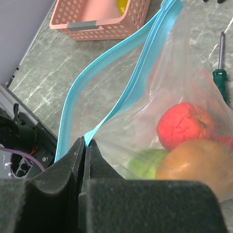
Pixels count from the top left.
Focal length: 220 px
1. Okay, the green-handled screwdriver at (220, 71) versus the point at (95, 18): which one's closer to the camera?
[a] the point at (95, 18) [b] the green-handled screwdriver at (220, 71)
b
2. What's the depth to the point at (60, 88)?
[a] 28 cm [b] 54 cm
b
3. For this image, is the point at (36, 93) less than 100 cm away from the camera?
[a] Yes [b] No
a
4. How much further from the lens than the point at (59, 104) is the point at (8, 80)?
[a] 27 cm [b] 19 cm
b
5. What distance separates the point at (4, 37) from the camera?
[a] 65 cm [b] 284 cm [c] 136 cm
a
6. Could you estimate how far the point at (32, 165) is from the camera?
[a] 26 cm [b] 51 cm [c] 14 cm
b
